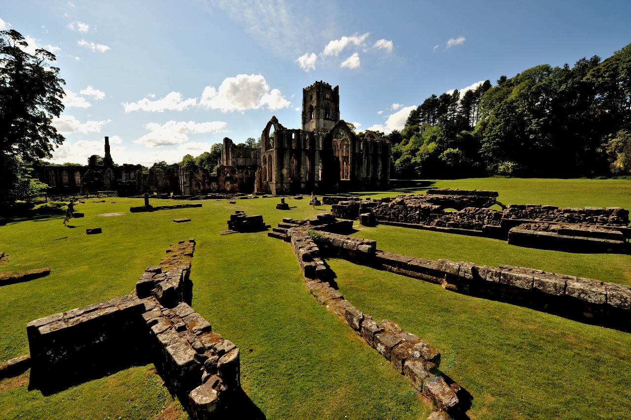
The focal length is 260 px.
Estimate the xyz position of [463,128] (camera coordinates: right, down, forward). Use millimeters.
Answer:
(35131, -19296, 61062)

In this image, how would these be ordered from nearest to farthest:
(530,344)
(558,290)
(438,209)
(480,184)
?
(530,344), (558,290), (438,209), (480,184)

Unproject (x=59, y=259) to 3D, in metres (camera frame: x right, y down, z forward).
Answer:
(-8.81, 1.69, 8.84)

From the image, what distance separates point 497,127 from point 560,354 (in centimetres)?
5123

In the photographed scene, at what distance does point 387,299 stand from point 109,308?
5.41 meters

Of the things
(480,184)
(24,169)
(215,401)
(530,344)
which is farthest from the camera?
(480,184)

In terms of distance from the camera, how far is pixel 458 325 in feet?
16.2

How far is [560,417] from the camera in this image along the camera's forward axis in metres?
3.04

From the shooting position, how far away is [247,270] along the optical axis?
7805mm

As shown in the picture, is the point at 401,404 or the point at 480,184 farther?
the point at 480,184

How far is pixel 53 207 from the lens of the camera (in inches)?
926

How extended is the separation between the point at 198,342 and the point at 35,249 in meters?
11.2

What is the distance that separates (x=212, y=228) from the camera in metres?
14.2

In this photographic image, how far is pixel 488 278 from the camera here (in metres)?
5.99

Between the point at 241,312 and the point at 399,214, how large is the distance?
12.4 metres

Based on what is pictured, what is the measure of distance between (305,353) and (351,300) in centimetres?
210

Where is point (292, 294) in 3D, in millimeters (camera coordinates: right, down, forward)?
(-570, 2056, 6242)

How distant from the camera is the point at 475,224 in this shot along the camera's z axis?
12.7 metres

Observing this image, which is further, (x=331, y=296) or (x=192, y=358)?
(x=331, y=296)

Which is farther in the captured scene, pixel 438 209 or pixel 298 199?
pixel 298 199

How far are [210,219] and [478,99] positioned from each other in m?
83.5

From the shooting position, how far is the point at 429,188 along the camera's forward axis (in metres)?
37.9

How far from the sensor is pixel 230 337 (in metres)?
4.58
